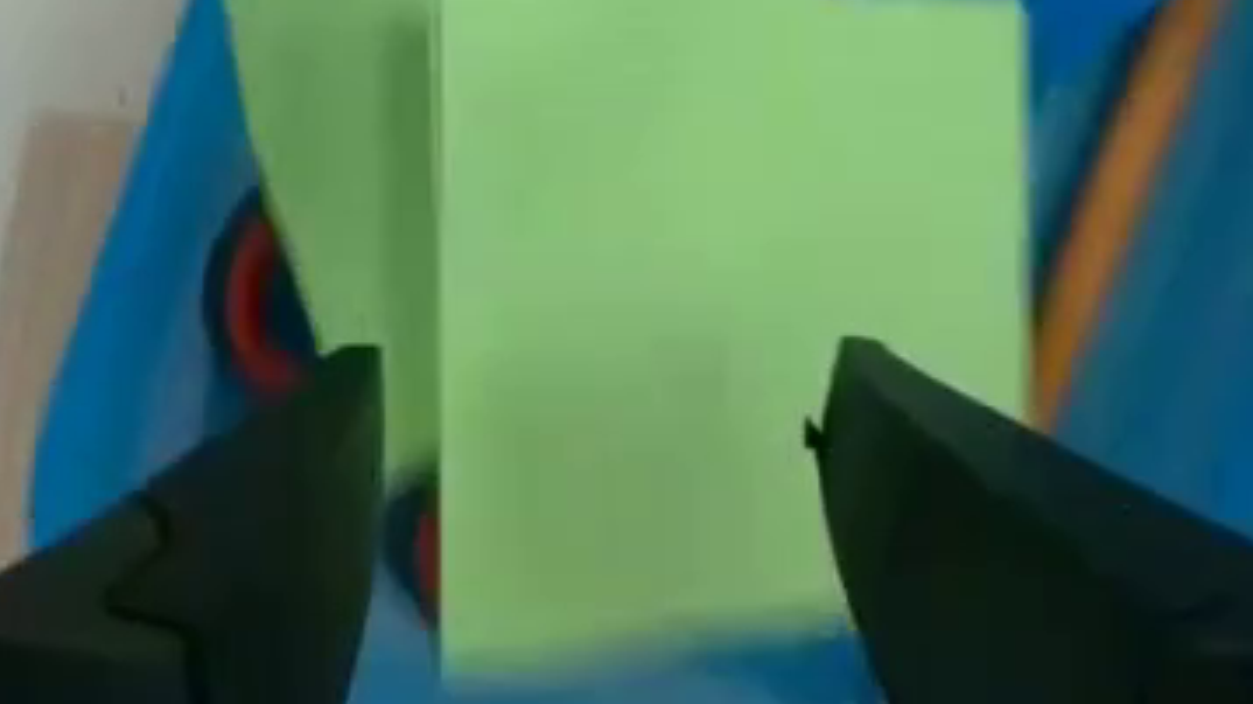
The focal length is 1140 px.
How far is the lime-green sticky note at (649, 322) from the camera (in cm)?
13.7
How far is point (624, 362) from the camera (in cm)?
12.4
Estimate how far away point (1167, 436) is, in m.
0.166
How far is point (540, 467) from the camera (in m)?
0.123
